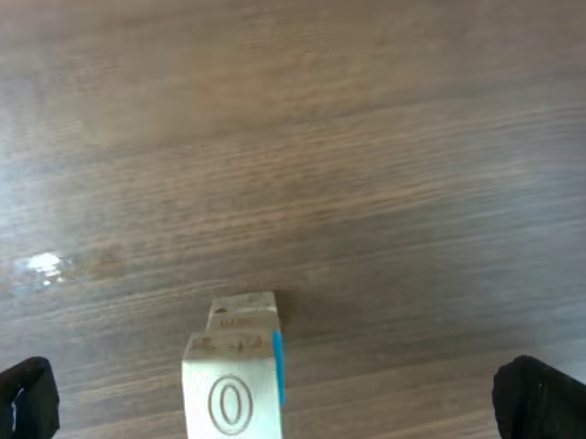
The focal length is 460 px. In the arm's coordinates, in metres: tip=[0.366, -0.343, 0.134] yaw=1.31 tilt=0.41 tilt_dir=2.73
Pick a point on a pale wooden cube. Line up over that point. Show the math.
Pale wooden cube: pixel (231, 385)
Spot straight below the gripper: (263, 270)
Offset right in the picture ≈ -0.012 m
Offset up in the picture ≈ -0.023 m
Picture right, in the arm's axes = (cos(yaw), sin(yaw)) = (cos(1.31), sin(1.31)) = (0.258, 0.966)
Picture up, in the arm's axes = (-sin(yaw), cos(yaw)) = (-0.966, 0.258)
Move = offset right · picture right + offset up · picture up = -0.012 · (0.258, 0.966) + (-0.023) · (-0.966, 0.258) = (0.019, -0.018) m
Target = tip + move = (0.366, -0.343) + (0.019, -0.018) = (0.385, -0.361) m
Length of the move = √(0.019² + (-0.018)²) = 0.026 m
Lined up before the move (within 0.02 m)? 0.026 ≥ 0.02, so no
